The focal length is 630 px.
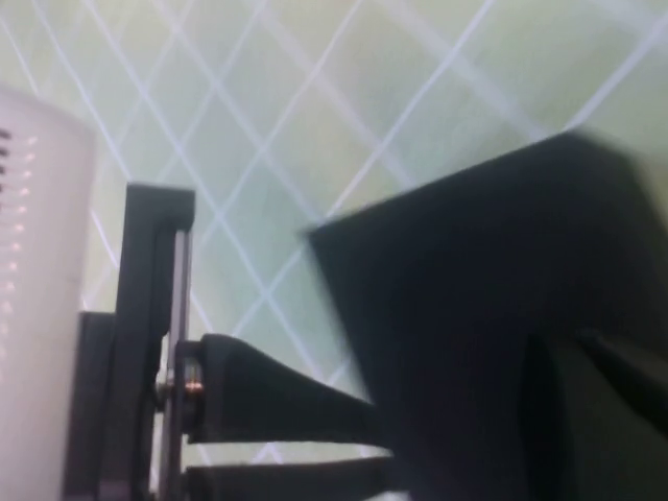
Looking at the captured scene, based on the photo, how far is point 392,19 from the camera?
24.7cm

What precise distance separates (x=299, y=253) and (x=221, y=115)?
92 mm

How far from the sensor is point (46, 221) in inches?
3.70

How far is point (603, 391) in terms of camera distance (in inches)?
3.65

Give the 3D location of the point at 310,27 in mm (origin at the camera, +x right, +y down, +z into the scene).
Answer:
(-9, -103, 278)

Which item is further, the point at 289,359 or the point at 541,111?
the point at 289,359

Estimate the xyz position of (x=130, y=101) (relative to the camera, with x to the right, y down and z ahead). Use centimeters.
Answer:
(-11.8, -9.5, 37.5)

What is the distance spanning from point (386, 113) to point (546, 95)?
2.50 inches

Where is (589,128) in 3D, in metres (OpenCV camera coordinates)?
(0.077, -0.041, 0.192)

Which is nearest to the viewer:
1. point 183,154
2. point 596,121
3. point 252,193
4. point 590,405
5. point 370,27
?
point 590,405

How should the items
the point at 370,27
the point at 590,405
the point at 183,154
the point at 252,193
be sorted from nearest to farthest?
the point at 590,405
the point at 370,27
the point at 252,193
the point at 183,154

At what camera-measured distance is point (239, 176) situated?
30.3 centimetres

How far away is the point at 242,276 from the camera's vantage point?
0.969 ft

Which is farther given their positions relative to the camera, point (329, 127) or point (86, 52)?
point (86, 52)

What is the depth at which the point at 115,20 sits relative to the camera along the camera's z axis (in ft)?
1.30

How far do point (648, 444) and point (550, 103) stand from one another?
14.5 centimetres

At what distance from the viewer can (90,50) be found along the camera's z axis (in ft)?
1.37

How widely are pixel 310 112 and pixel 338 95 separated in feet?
0.05

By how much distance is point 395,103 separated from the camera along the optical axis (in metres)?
0.24

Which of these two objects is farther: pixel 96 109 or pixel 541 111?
pixel 96 109

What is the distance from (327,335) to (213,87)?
14.8cm

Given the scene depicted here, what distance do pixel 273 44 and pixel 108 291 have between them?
0.17m

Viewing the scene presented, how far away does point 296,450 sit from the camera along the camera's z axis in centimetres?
25.7
